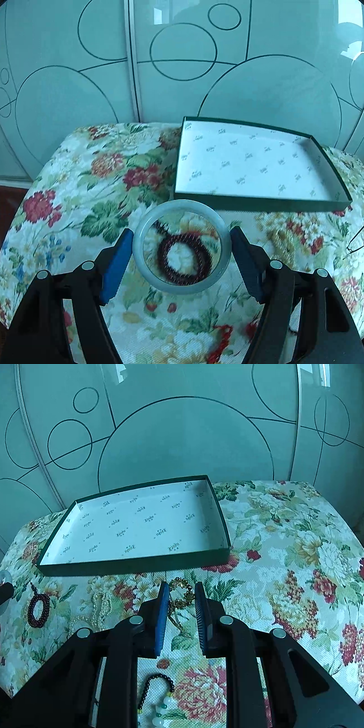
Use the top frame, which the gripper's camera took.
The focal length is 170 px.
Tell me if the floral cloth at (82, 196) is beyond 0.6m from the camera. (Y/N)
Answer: N.
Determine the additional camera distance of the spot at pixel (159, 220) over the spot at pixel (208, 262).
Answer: Approximately 0.045m.
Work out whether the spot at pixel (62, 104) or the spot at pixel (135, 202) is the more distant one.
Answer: The spot at pixel (62, 104).
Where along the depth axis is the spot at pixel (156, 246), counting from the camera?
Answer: Approximately 0.200m.
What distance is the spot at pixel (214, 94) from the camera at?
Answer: Approximately 0.382m.
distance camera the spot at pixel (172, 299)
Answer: Approximately 0.157m.
